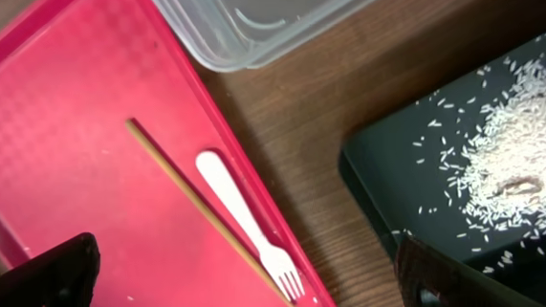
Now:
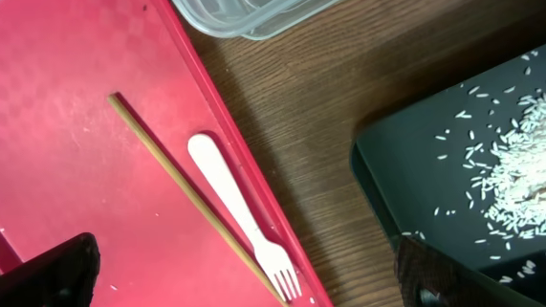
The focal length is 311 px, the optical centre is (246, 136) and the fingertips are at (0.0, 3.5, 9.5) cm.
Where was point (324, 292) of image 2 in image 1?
[326, 291]
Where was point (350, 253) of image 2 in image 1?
[346, 254]
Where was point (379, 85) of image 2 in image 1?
[360, 102]
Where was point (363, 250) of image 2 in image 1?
[358, 249]
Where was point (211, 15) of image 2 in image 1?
[215, 54]
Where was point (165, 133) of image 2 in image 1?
[176, 151]
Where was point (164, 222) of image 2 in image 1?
[176, 232]
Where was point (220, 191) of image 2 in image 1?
[226, 201]
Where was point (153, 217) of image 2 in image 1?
[165, 228]
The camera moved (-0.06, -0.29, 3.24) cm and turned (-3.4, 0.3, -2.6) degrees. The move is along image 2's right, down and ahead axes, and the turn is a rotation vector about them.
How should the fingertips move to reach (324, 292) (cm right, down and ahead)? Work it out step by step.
In image 1: (326, 291)
Lens distortion: small
Corrected for the turn = (326, 291) rotated by (3.4, -0.3, 2.6) degrees = (316, 272)
Disparity in y = 272 - 292 = -20 px
Pixels from centre = 272 - 136 = 136 px
Depth = (focal length * move down - pixels from centre * move ahead) / disparity = (311 * (-0.29) - 136 * 3.24) / (-20) = (-90.19 - 440.64) / (-20) = -530.83 / (-20) = 26.5 cm
Right of the camera ~ 6.7 cm
Down from the camera ~ 13.4 cm
From the fingertips = (right, down, depth) - fingertips = (6.7, 13.4, 26.5) - (0.0, 3.5, 9.5) = (6.7, 9.9, 17.0) cm
Would the fingertips close on that exact spot? no
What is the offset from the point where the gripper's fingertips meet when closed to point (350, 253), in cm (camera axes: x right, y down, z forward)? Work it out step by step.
In image 1: (346, 254)
Lens distortion: small
Corrected for the turn = (346, 254) rotated by (3.4, -0.3, 2.6) degrees = (337, 237)
Disparity in y = 237 - 253 = -16 px
Pixels from centre = 237 - 136 = 101 px
Depth = (focal length * move down - pixels from centre * move ahead) / disparity = (311 * (-0.29) - 101 * 3.24) / (-16) = (-90.19 - 327.24) / (-16) = -417.43 / (-16) = 26.1 cm
Right of the camera ~ 8.8 cm
Down from the camera ~ 10.0 cm
From the fingertips = (right, down, depth) - fingertips = (8.8, 10.0, 26.1) - (0.0, 3.5, 9.5) = (8.8, 6.5, 16.6) cm
Would the fingertips close on that exact spot? no
